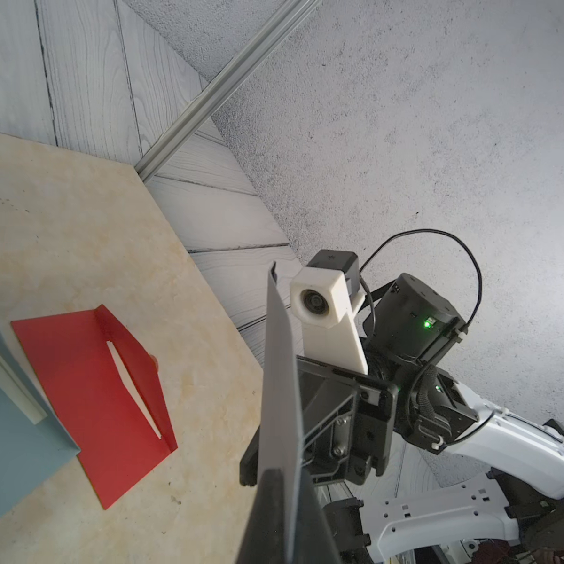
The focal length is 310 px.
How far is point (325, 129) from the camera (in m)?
0.668
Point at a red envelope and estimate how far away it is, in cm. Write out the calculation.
Pixel: (63, 341)
Endpoints: (67, 313), (147, 472)
Size in the image = sqrt((147 - 67)^2 + (472 - 313)^2) = 178 px
True size: about 21.8 cm
Distance from the camera = focal length * true size / size in the image = 310 * 21.8 / 178 = 38.0 cm
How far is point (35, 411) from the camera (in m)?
0.327
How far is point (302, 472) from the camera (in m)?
0.087
